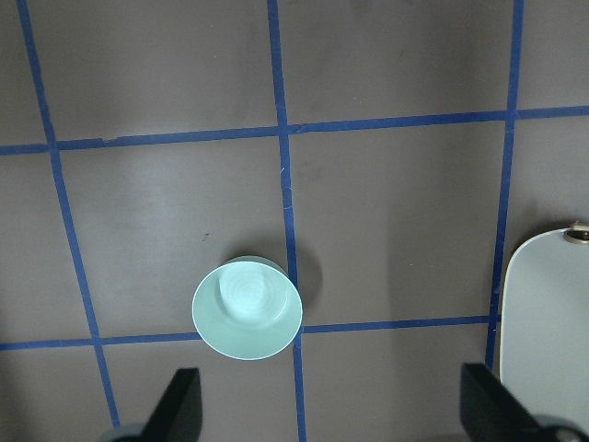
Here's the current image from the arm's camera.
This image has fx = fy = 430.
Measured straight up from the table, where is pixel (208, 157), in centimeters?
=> About 0.0cm.
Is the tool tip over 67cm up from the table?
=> No.
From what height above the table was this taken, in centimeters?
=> About 45.4cm.
